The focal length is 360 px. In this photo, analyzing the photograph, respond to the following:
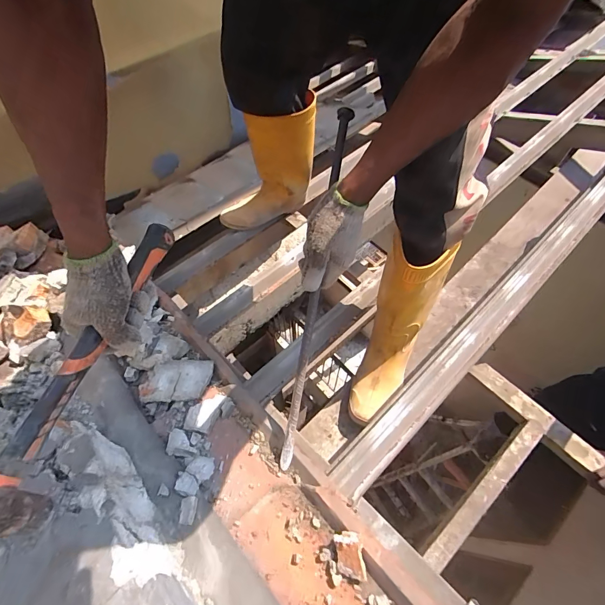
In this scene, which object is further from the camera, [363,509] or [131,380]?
[131,380]

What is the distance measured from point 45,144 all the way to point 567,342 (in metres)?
1.716

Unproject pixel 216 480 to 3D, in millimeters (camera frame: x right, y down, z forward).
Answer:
(-118, 245, 491)

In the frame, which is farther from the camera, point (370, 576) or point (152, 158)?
point (152, 158)

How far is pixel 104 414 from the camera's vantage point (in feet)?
1.841

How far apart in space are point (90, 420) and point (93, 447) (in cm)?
15.8

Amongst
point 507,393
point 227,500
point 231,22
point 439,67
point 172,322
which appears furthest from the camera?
point 507,393

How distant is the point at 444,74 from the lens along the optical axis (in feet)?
1.159

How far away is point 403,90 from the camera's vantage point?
38.7 cm

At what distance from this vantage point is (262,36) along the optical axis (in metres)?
0.597

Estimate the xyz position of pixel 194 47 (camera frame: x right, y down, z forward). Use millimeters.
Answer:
(-388, -917, 1285)

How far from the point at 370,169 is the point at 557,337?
1.467 m

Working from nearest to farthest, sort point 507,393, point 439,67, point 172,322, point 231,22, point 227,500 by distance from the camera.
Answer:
1. point 439,67
2. point 227,500
3. point 231,22
4. point 172,322
5. point 507,393

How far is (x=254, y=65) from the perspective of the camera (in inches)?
24.89

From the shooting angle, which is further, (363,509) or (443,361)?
(443,361)

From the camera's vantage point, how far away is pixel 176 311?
0.758 metres

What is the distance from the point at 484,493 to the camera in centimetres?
94.6

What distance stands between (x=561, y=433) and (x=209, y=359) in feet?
3.483

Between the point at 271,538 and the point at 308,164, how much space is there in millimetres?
770

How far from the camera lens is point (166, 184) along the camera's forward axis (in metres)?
1.346

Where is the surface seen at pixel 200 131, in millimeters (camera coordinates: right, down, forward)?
(-393, -661, 1378)

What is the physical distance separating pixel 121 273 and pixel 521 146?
3.553 feet

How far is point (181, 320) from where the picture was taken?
2.380ft
